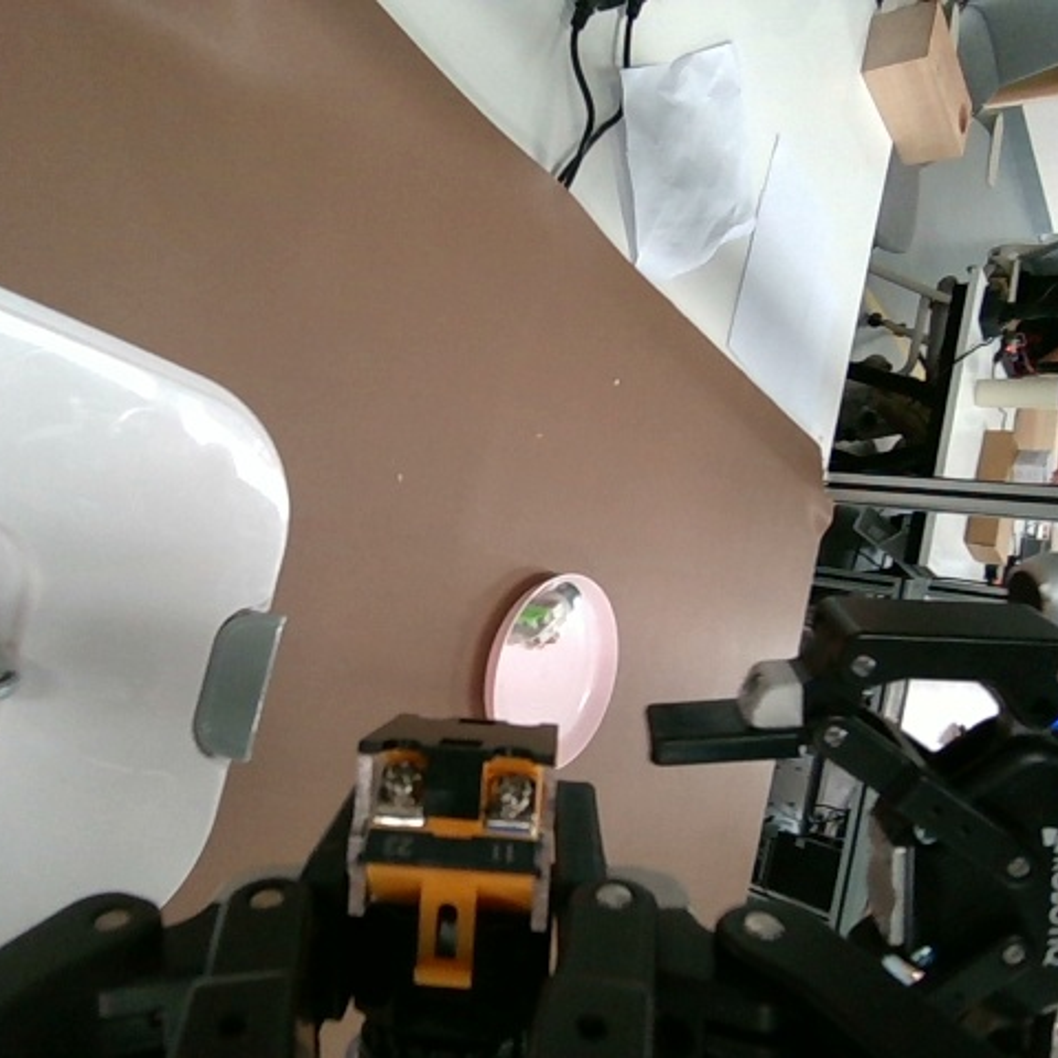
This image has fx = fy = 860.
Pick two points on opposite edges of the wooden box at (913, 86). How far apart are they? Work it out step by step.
Physical size: about 14.1 cm
Edges: (875, 99), (961, 72)
Apparent size = sqrt((961 - 875)^2 + (99 - 72)^2) = 90 px
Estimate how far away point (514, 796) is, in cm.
13.2
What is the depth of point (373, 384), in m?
0.598
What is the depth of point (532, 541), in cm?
75.5
